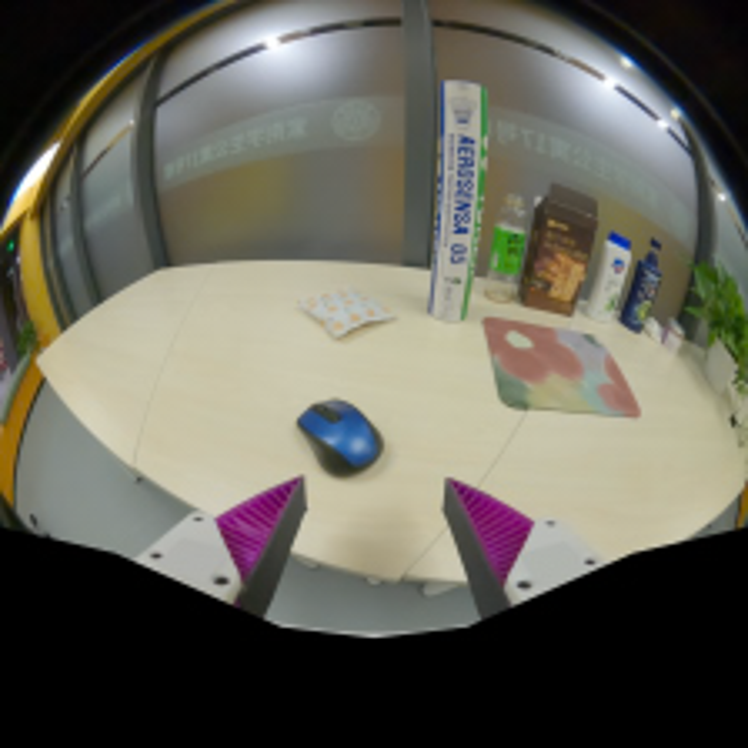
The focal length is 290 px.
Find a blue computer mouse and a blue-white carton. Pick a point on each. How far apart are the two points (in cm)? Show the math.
Blue computer mouse: at (338, 432), depth ≈ 25.0 cm
Blue-white carton: at (609, 282), depth ≈ 42.3 cm
Offset across the image ≈ 56.2 cm
Depth offset = 42.3 - 25.0 = 17.3 cm
Total distance = √(offset across the image² + depth offset²) = √(56.2² + 17.3²) = 58.8 cm
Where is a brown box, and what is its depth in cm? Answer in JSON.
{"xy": [562, 248], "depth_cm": 41.0}
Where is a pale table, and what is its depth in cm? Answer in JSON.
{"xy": [202, 368], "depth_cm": 36.6}
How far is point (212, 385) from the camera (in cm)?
34.1
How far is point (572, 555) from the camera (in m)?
0.066
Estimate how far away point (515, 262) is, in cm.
45.7
